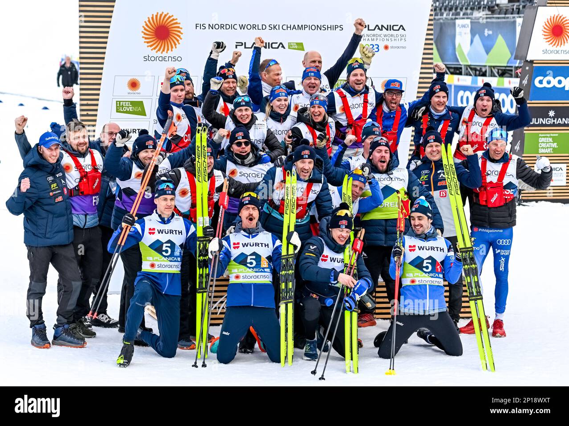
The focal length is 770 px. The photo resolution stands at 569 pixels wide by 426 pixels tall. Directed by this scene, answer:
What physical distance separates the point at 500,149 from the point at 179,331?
10.8ft

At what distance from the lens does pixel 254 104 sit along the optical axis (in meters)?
7.46

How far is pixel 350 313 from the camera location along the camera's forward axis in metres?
6.01

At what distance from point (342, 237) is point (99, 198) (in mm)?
2295

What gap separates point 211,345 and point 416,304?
5.74 feet

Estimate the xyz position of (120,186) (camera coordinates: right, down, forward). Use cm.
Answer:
(-144, -23, 676)

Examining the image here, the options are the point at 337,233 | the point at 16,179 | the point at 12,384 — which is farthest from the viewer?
the point at 16,179

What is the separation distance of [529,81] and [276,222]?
8951 millimetres

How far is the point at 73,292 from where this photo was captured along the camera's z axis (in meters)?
6.41

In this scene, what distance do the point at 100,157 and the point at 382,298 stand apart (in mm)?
3000

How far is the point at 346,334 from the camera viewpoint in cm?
593

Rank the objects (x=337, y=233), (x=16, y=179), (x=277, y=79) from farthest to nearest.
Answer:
(x=16, y=179) → (x=277, y=79) → (x=337, y=233)

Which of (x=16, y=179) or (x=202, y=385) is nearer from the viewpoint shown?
(x=202, y=385)

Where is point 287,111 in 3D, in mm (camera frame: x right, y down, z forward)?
(29, -934, 7109)

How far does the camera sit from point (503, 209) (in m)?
7.04

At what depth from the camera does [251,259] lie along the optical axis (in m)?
6.11

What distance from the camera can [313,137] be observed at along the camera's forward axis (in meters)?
6.92

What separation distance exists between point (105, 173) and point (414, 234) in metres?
2.84

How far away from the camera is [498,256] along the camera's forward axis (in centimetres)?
706

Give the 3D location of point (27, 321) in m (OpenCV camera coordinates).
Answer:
(-2.45, 1.03, 7.36)

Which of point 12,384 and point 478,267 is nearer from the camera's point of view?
point 12,384

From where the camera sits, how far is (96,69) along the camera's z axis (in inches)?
346
